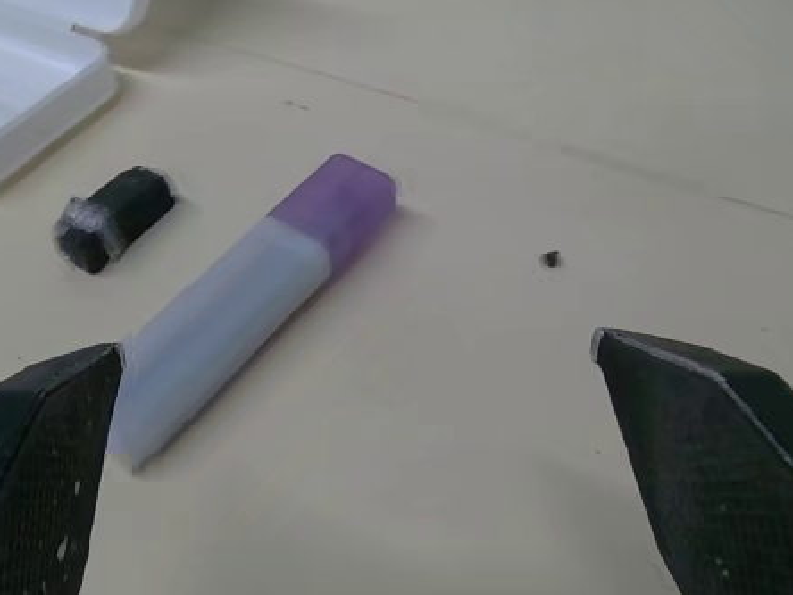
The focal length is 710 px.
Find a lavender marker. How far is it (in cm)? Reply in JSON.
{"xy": [215, 326], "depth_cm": 19.0}
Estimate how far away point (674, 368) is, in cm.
8.2
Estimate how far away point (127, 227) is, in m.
0.219
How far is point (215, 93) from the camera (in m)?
0.279
